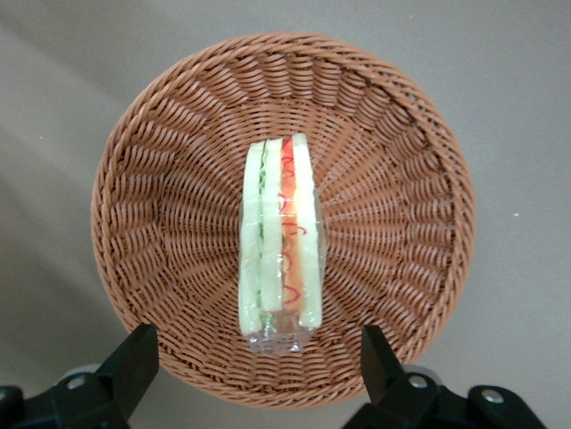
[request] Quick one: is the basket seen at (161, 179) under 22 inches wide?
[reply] Yes
